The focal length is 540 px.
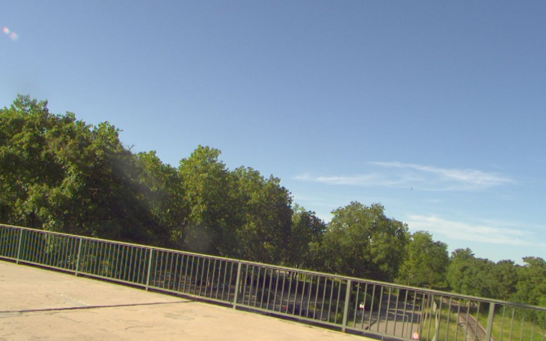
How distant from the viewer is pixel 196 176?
52.5 m

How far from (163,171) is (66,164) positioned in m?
37.4

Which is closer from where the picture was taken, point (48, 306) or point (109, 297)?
point (48, 306)

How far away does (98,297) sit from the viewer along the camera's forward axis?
977 centimetres

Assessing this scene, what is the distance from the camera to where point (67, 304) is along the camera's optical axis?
28.1 feet

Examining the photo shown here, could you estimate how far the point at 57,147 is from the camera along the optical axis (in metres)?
17.4

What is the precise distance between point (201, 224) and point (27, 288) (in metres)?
41.5

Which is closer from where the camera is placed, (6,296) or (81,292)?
(6,296)

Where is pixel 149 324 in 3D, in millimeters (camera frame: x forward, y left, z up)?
(7729, 1846, -2193)

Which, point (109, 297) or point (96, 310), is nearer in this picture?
point (96, 310)

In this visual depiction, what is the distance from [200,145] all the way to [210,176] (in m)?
5.09

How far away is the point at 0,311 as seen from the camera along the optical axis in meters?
7.32

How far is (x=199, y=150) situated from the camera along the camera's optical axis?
53997 mm

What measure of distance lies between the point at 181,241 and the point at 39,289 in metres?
46.3

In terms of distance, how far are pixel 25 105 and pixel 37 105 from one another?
4.97ft

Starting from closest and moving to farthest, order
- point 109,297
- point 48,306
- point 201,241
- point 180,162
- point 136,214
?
point 48,306, point 109,297, point 136,214, point 201,241, point 180,162

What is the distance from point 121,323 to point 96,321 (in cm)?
35

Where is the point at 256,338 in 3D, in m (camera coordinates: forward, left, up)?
(7.66, 0.26, -2.37)

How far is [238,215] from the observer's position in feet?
188

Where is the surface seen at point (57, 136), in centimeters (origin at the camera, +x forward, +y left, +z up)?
(1853, 738, 107)

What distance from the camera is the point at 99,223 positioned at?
18196 mm

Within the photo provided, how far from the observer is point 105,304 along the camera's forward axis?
9016 mm

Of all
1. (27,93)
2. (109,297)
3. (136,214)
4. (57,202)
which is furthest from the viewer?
(27,93)
